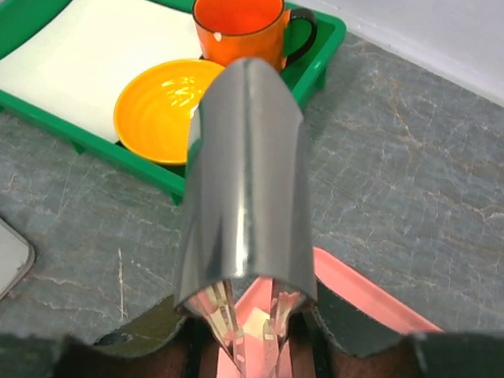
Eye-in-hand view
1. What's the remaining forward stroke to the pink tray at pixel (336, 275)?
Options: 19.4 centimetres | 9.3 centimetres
9.3 centimetres
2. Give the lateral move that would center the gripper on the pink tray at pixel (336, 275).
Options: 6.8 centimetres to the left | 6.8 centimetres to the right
6.8 centimetres to the right
